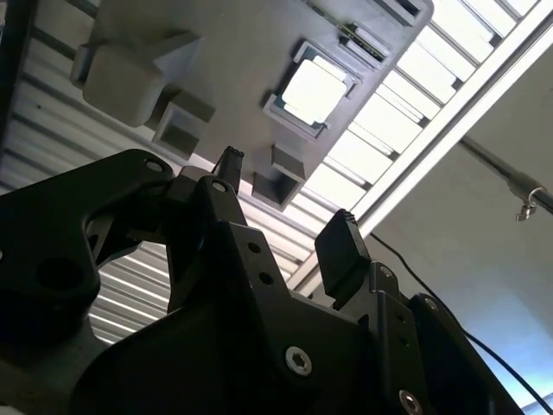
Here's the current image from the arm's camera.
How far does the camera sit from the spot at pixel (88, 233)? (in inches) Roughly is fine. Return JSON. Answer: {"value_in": 3}
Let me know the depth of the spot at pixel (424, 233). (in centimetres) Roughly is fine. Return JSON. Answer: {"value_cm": 142}
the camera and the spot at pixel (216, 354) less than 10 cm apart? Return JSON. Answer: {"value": true}
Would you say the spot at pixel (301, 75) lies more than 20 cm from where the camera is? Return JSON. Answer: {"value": true}
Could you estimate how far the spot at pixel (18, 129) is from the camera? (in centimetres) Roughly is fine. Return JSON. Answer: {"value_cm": 31}
